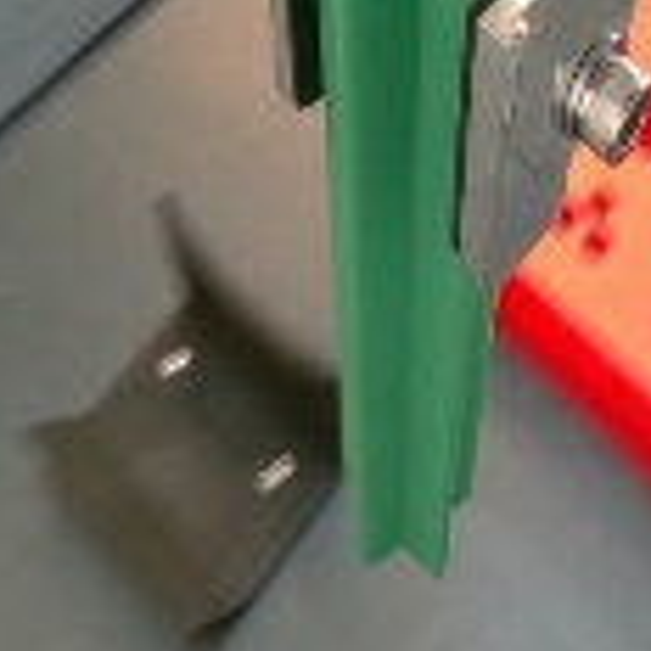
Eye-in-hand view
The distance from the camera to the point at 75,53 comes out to 58.6 cm.
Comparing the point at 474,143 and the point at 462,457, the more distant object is the point at 462,457.
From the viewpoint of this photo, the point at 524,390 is 46.8 cm away.
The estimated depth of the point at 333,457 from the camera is 45.1 cm.
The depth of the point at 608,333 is 42.1 cm.
